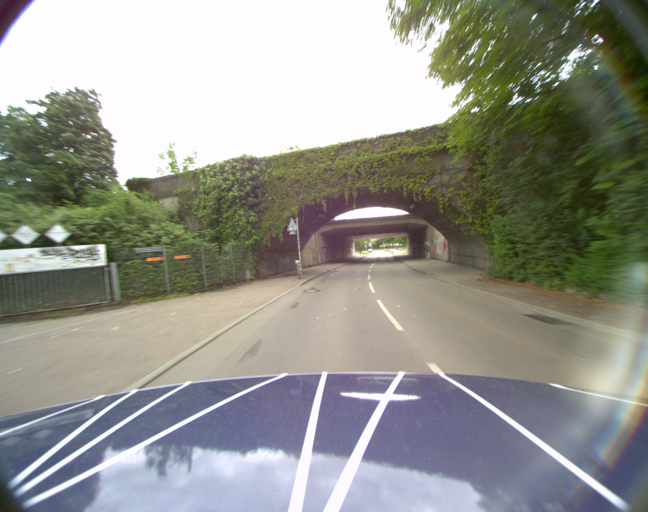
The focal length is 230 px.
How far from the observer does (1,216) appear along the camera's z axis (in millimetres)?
9043

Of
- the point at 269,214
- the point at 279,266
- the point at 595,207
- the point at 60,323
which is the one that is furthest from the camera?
the point at 279,266

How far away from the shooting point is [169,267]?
32.5 ft

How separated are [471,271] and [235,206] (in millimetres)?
15453

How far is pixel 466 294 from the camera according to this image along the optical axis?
8.74 metres

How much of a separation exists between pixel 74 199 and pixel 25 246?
19.4 ft

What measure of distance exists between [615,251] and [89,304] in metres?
17.1

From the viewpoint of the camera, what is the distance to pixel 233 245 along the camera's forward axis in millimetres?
13157

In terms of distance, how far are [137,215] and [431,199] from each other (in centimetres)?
1462

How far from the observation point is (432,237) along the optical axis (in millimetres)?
28553

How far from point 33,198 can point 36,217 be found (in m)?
5.56

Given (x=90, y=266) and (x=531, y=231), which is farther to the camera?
(x=90, y=266)

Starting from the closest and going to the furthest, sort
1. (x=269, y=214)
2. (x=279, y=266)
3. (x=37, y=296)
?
(x=37, y=296), (x=269, y=214), (x=279, y=266)

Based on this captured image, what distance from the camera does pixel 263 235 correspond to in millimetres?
15049

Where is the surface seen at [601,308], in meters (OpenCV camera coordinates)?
(6.77, 1.21, 5.57)

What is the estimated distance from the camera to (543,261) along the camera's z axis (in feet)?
27.0

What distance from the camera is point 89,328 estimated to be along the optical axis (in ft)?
19.9

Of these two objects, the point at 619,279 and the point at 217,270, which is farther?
the point at 217,270

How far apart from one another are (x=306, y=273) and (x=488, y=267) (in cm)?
1238

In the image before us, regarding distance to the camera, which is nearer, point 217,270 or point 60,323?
point 60,323

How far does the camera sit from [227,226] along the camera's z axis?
1492cm

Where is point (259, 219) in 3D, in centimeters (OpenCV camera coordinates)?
(-433, -255, 1494)

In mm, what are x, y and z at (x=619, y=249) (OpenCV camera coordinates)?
(6911, -207, 5340)
